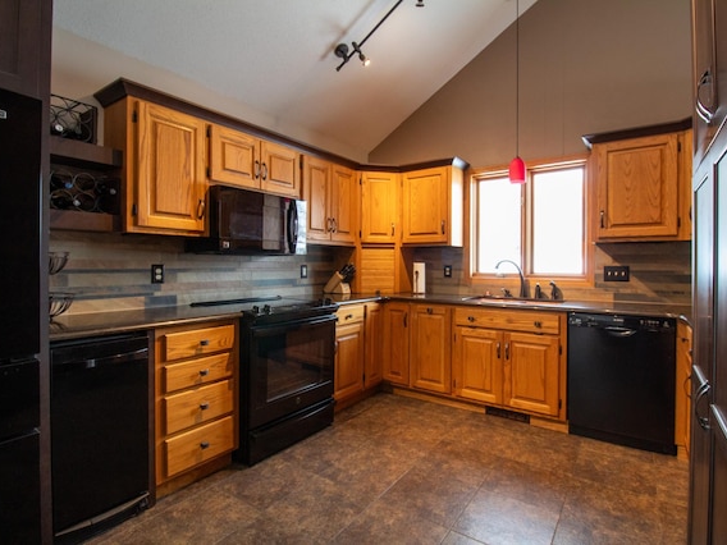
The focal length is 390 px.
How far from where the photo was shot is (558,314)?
2.83 meters

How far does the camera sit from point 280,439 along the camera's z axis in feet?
8.36

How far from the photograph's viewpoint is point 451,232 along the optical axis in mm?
3689

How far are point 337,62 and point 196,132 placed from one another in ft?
4.87

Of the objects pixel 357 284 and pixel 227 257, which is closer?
pixel 227 257

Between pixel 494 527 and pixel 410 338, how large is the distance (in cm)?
184

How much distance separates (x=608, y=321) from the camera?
8.62ft

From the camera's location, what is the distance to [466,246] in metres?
3.93

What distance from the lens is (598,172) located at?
295 cm

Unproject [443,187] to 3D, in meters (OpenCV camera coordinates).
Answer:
(0.76, -0.81, 3.70)

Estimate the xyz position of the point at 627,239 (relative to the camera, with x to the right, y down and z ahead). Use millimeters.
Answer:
(1938, -239, 2842)

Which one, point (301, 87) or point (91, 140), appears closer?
point (91, 140)

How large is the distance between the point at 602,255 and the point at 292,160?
105 inches

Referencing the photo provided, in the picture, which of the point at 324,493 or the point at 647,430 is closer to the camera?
the point at 324,493

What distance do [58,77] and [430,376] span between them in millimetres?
3274

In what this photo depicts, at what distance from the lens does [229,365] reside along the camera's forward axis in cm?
235

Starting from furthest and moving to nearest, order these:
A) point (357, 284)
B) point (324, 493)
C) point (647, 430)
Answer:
point (357, 284) > point (647, 430) > point (324, 493)

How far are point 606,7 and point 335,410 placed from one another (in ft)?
13.2

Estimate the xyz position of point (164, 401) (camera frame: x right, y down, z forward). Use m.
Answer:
(-1.02, 0.66, 2.04)

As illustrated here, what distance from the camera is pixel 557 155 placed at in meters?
3.43

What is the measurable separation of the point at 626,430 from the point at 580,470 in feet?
1.80

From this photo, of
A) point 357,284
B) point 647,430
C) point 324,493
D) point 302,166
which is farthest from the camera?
point 357,284

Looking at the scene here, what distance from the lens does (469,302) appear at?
3208 mm
